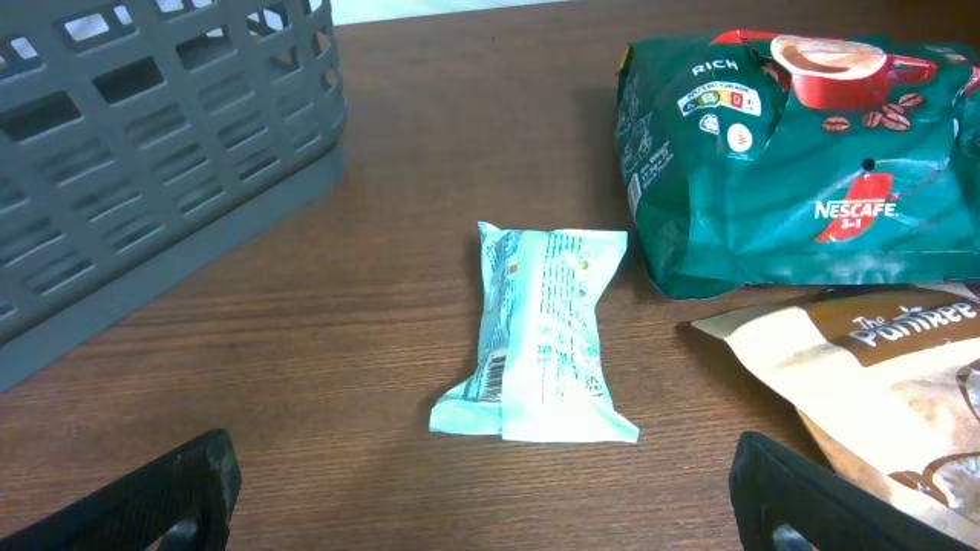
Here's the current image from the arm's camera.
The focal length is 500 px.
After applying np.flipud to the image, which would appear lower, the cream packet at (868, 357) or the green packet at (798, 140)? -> the green packet
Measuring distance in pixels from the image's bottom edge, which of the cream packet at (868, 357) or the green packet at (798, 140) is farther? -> the green packet
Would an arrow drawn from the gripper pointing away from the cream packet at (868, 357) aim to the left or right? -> left
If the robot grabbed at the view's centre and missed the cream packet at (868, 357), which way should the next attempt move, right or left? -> right
